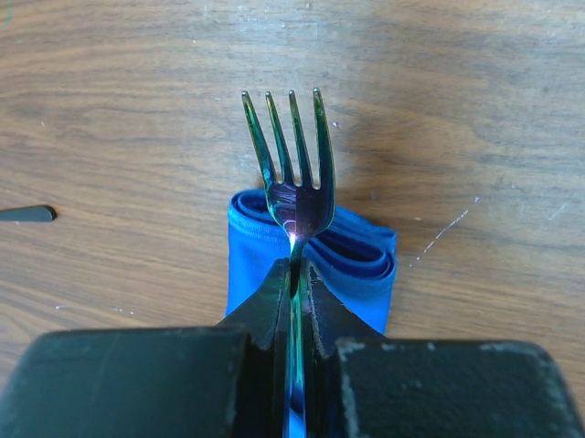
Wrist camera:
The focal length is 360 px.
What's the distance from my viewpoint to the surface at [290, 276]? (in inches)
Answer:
4.8 inches
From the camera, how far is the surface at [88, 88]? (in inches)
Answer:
7.2 inches
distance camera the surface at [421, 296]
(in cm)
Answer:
17.6 centimetres
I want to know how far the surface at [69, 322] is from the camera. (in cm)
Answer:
29.1 centimetres
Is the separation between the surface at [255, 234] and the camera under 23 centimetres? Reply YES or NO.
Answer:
YES
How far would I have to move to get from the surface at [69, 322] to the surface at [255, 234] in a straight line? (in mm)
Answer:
231 millimetres
